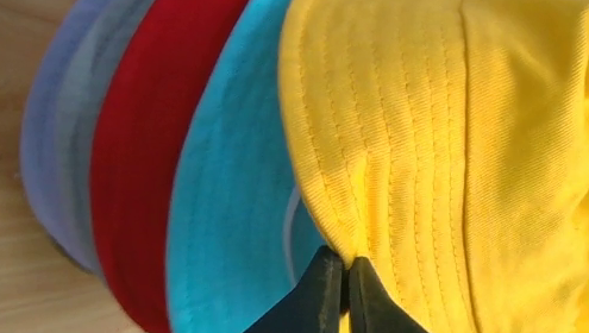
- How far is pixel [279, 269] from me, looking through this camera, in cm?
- 15.1 centimetres
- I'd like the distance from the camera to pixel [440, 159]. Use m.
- 0.144 metres
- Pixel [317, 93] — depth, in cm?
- 13.5 centimetres
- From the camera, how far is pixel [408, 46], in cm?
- 14.3 centimetres
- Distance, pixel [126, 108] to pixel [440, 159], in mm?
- 93 millimetres
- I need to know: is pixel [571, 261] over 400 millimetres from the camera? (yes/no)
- no
